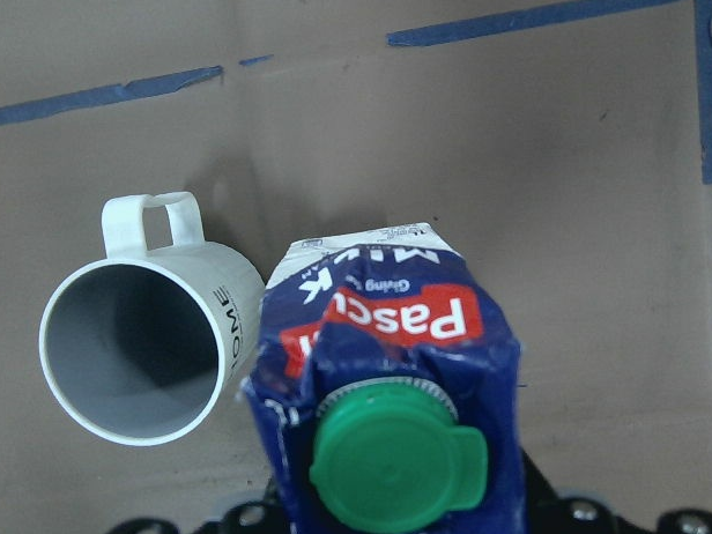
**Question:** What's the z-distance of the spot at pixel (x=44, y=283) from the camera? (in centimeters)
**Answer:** 33 cm

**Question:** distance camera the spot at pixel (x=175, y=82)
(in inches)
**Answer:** 12 in

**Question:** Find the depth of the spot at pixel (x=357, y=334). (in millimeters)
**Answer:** 129 mm

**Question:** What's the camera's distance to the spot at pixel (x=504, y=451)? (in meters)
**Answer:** 0.12 m

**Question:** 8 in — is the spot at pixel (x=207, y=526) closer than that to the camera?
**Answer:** yes

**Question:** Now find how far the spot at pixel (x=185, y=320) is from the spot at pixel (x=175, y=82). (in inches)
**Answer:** 5 in

